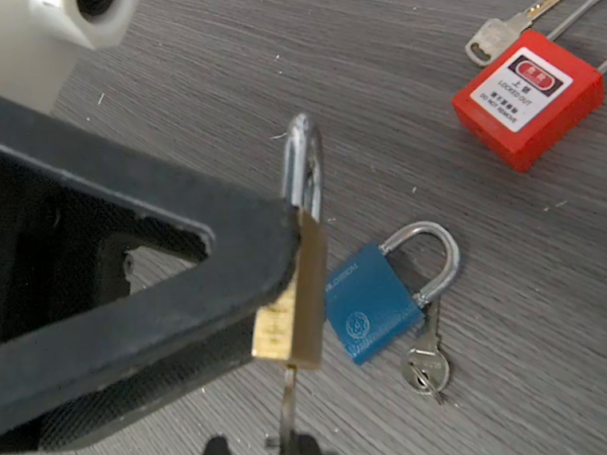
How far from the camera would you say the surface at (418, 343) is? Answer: 23.1 cm or so.
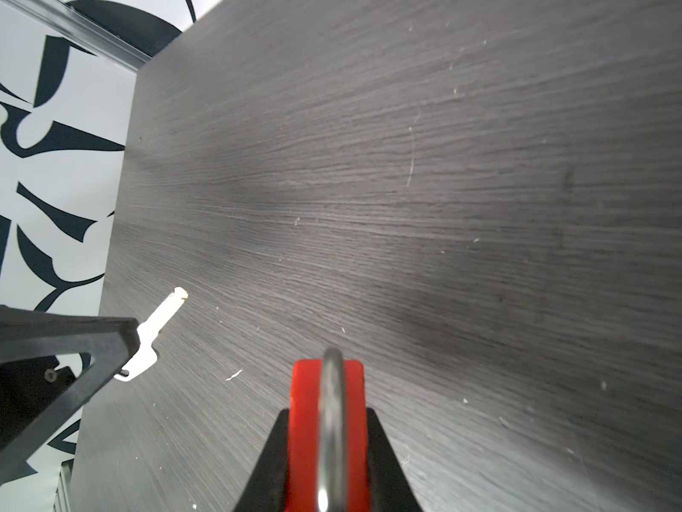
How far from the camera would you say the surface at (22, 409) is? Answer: 12.5 cm or so.
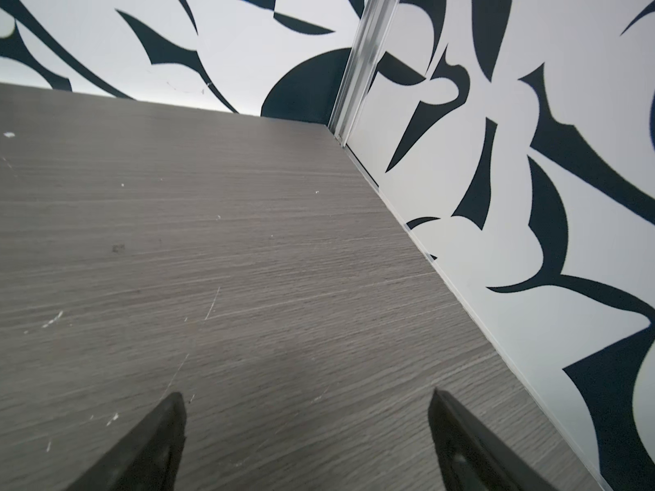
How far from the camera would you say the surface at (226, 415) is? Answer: 15.7 cm or so.
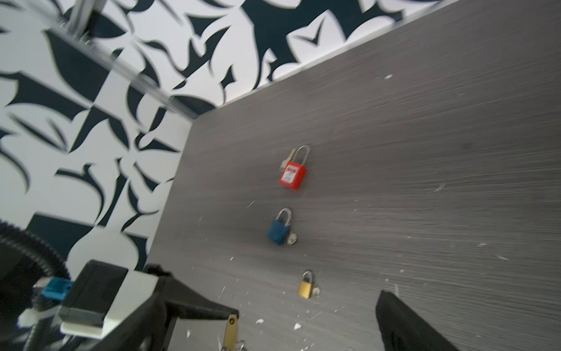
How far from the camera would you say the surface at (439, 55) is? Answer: 36.1 cm or so.
